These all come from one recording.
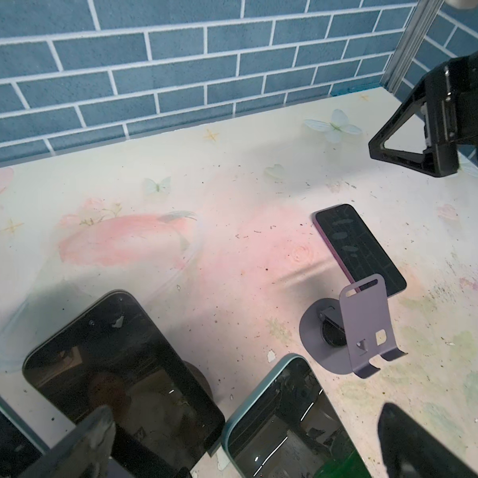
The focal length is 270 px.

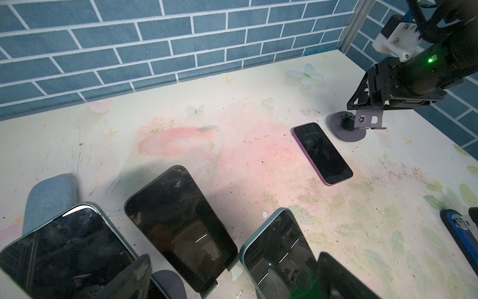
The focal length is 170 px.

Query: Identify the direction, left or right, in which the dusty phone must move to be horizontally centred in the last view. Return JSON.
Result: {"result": "left"}
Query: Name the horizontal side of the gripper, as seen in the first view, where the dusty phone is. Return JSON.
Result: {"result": "right"}
